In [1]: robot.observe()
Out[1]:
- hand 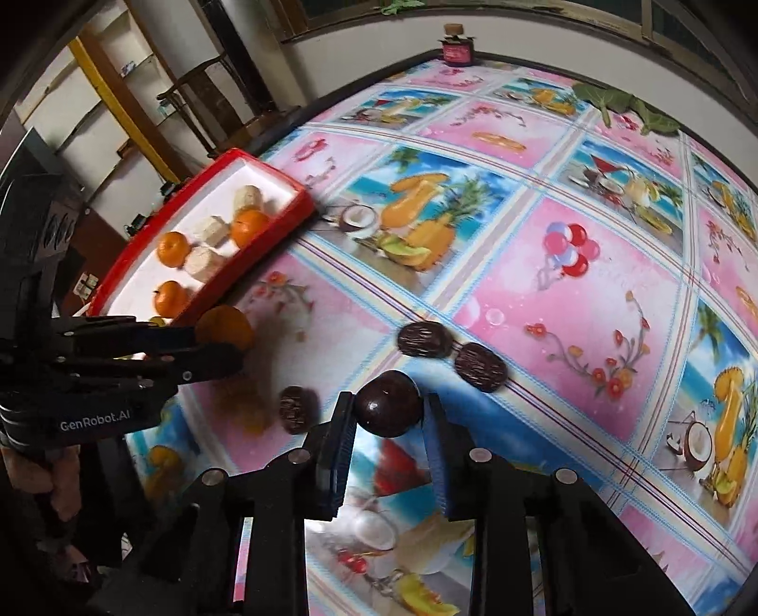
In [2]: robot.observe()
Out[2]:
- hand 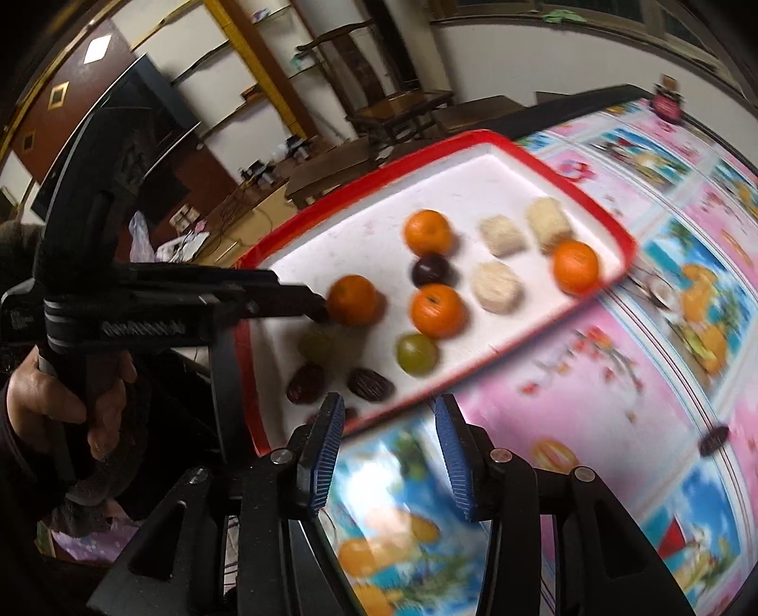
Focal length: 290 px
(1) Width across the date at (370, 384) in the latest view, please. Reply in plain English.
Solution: That'd be about 0.019 meters.
